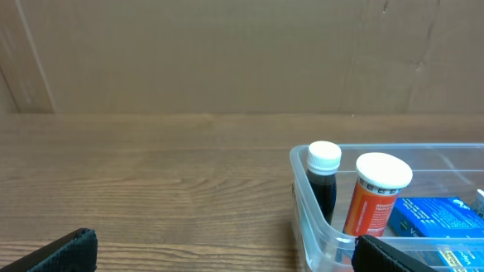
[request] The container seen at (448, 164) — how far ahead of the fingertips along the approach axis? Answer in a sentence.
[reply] The container seen at (448, 164) is 183 millimeters ahead.
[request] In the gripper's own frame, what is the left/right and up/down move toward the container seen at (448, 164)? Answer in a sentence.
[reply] The sideways and vertical offset from the gripper's axis to the container seen at (448, 164) is 245 millimeters right and 71 millimeters down.
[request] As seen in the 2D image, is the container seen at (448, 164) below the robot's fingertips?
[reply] No.
